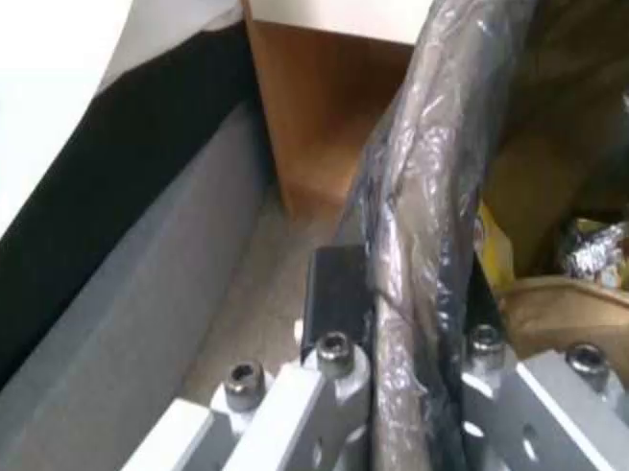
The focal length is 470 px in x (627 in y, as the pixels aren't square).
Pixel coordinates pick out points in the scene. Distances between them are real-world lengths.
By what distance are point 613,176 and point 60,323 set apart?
49.4 cm

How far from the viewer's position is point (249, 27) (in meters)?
0.609

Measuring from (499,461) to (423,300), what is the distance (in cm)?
3.0

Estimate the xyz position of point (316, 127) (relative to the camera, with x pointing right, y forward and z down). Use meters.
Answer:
(0.004, 0.765, -0.133)

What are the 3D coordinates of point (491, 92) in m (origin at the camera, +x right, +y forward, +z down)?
(0.042, 0.109, -0.026)

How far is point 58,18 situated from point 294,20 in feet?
0.992

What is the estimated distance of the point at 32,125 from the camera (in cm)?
35.7

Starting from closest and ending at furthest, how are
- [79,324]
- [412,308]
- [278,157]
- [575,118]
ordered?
[412,308] → [575,118] → [79,324] → [278,157]

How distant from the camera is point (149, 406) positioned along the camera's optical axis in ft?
2.029

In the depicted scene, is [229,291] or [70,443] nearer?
[70,443]

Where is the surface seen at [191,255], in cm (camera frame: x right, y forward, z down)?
(-16.3, 63.9, 2.0)

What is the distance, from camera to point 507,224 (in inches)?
8.62

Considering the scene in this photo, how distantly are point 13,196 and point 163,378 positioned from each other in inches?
12.63

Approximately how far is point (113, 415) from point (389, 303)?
549 mm

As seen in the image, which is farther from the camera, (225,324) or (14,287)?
(225,324)

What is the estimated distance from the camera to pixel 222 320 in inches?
28.19

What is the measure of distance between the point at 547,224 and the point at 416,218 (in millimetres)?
151

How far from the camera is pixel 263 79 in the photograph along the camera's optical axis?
65.1cm

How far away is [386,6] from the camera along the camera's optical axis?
1.684 ft

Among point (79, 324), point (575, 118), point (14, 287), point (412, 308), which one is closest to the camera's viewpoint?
point (412, 308)

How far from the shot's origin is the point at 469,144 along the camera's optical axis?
107 millimetres

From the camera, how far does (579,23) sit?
0.166 m

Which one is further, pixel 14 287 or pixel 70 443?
pixel 70 443
